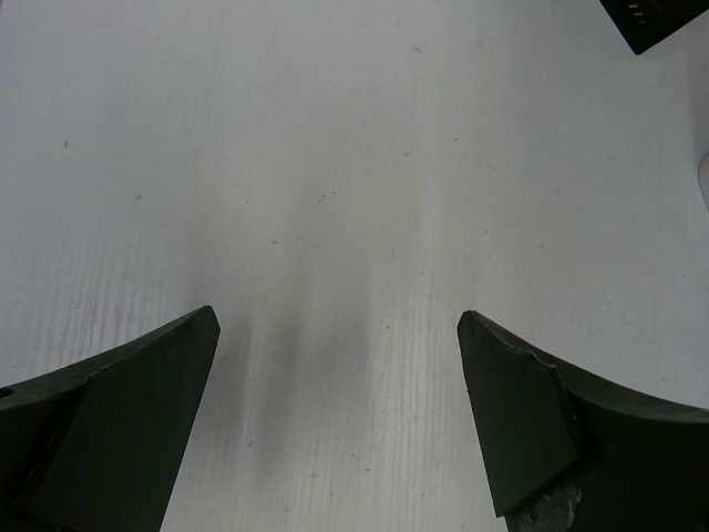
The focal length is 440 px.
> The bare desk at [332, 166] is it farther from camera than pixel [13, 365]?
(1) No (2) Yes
2
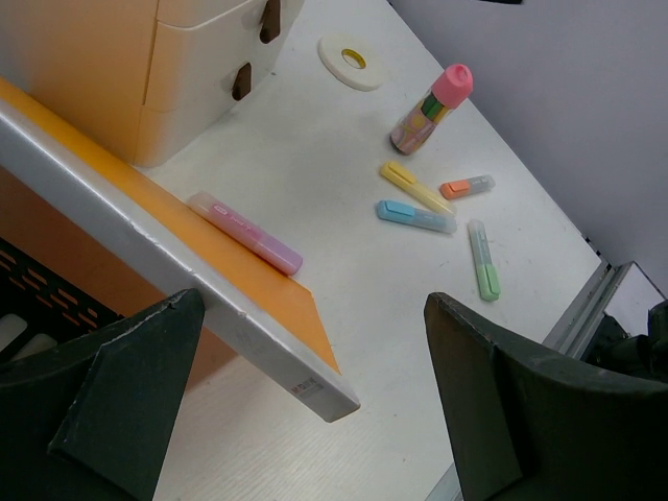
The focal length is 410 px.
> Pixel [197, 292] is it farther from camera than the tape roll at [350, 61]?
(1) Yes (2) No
2
